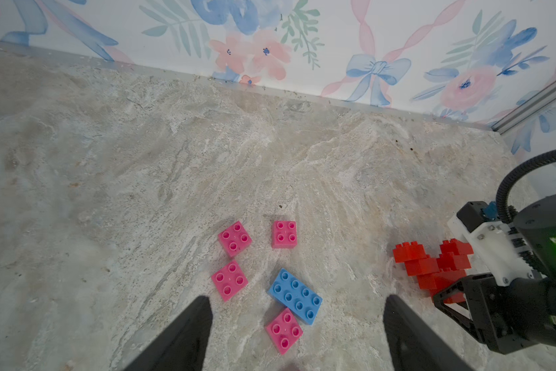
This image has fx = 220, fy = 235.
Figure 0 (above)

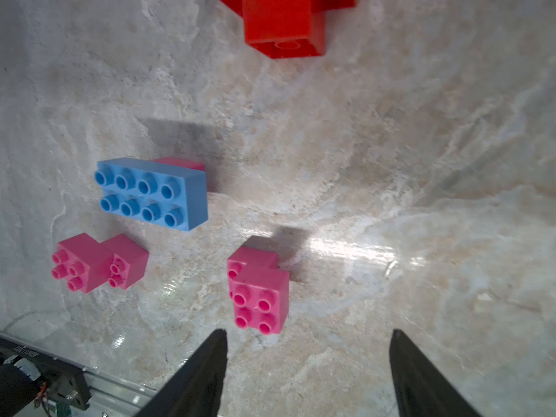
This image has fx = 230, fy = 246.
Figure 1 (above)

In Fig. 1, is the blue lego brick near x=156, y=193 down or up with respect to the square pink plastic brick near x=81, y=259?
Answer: up
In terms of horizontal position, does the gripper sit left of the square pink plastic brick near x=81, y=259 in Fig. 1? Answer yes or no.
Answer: no
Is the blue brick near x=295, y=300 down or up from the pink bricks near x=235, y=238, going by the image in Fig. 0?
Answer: down
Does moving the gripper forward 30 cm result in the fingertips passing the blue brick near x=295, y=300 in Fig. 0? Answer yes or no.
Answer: yes
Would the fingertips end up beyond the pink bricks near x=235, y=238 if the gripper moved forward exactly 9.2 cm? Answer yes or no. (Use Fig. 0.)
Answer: no
